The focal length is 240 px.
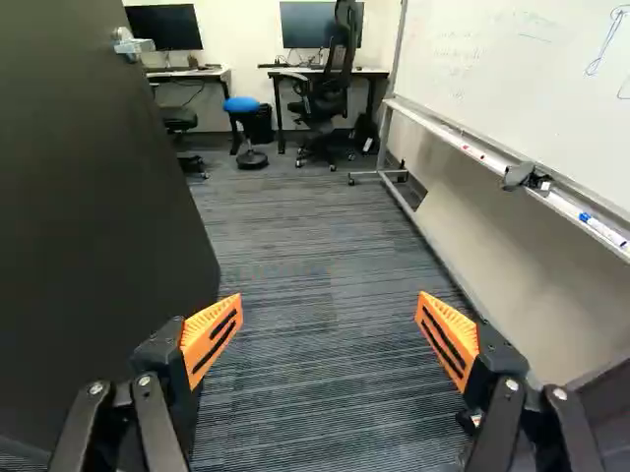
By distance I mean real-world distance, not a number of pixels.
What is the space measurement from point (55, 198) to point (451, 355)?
561 millimetres

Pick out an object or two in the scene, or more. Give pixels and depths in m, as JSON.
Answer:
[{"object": "door", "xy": [90, 197], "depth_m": 0.434}, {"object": "metal handle", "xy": [131, 44], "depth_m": 0.579}]

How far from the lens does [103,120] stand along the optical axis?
1.590 ft

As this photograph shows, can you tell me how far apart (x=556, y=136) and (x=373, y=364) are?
100.1cm

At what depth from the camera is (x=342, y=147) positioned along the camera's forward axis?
293.9 cm

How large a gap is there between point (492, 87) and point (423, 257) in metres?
0.896

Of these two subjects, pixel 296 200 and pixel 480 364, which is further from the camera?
pixel 296 200

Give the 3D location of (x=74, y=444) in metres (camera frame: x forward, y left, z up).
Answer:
(0.077, 0.087, -0.069)

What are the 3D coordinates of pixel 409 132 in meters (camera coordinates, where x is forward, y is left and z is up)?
(2.125, -0.786, 1.038)

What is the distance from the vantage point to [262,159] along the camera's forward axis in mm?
2426

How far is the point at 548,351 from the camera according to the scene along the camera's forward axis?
0.849 meters

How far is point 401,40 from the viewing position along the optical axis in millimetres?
1535

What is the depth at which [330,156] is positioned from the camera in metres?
2.499

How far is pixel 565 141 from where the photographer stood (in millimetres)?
653

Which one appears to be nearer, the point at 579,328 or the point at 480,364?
the point at 480,364

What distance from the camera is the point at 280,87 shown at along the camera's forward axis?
2774mm

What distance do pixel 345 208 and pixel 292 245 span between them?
578 mm

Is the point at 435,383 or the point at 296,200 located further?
the point at 296,200
